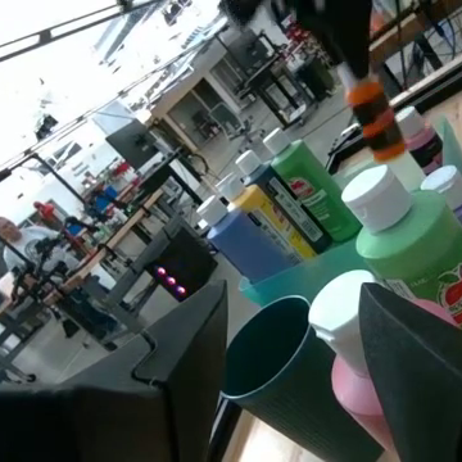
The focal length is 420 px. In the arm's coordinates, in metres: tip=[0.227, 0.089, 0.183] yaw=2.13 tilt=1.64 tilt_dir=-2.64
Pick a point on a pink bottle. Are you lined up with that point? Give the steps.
Pink bottle: at (333, 312)
Spot straight below the gripper: below the picture
Gap right in the picture ~ 0.002 m
Gap up in the picture ~ 0.021 m
Picture right, in the arm's axes = (cos(yaw), sin(yaw)) = (cos(2.13), sin(2.13)) = (-0.531, 0.848)
Picture up, in the arm's axes = (-sin(yaw), cos(yaw)) = (-0.848, -0.531)
Move = gap right * picture right + gap up * picture up = 0.002 * (-0.531, 0.848) + 0.021 * (-0.848, -0.531) = (-0.019, -0.009) m
Target = tip + move = (0.227, 0.089) + (-0.019, -0.009) = (0.208, 0.080) m
Distance to move = sqrt((-0.019)**2 + (-0.009)**2) = 0.021 m
Lined up (within 0.02 m)? 0.021 >= 0.02, so no
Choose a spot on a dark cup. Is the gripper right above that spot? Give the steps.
Dark cup: at (293, 384)
Spot straight below the gripper: below the picture
Gap right in the picture ~ -0.056 m
Gap up in the picture ~ 0.103 m
Picture right, in the arm's axes = (cos(yaw), sin(yaw)) = (cos(2.13), sin(2.13)) = (-0.531, 0.848)
Picture up, in the arm's axes = (-sin(yaw), cos(yaw)) = (-0.848, -0.531)
Move = gap right * picture right + gap up * picture up = -0.056 * (-0.531, 0.848) + 0.103 * (-0.848, -0.531) = (-0.058, -0.102) m
Target = tip + move = (0.227, 0.089) + (-0.058, -0.102) = (0.169, -0.013) m
Distance to move = sqrt((-0.058)**2 + (-0.102)**2) = 0.117 m
Lined up (within 0.02 m)? 0.117 >= 0.02, so no
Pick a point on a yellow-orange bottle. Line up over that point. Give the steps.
Yellow-orange bottle: at (248, 198)
Spot straight below the gripper: below the picture
Gap right in the picture ~ -0.046 m
Gap up in the picture ~ 0.373 m
Picture right, in the arm's axes = (cos(yaw), sin(yaw)) = (cos(2.13), sin(2.13)) = (-0.531, 0.848)
Picture up, in the arm's axes = (-sin(yaw), cos(yaw)) = (-0.848, -0.531)
Move = gap right * picture right + gap up * picture up = -0.046 * (-0.531, 0.848) + 0.373 * (-0.848, -0.531) = (-0.292, -0.237) m
Target = tip + move = (0.227, 0.089) + (-0.292, -0.237) = (-0.065, -0.148) m
Distance to move = sqrt((-0.292)**2 + (-0.237)**2) = 0.376 m
Lined up already (within 0.02 m)? 0.376 >= 0.02, so no
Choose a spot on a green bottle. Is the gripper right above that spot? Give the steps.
Green bottle: at (295, 164)
Spot straight below the gripper: below the picture
Gap right in the picture ~ 0.021 m
Gap up in the picture ~ 0.402 m
Picture right, in the arm's axes = (cos(yaw), sin(yaw)) = (cos(2.13), sin(2.13)) = (-0.531, 0.848)
Picture up, in the arm's axes = (-sin(yaw), cos(yaw)) = (-0.848, -0.531)
Move = gap right * picture right + gap up * picture up = 0.021 * (-0.531, 0.848) + 0.402 * (-0.848, -0.531) = (-0.352, -0.196) m
Target = tip + move = (0.227, 0.089) + (-0.352, -0.196) = (-0.125, -0.107) m
Distance to move = sqrt((-0.352)**2 + (-0.196)**2) = 0.403 m
Lined up (within 0.02 m)? 0.403 >= 0.02, so no
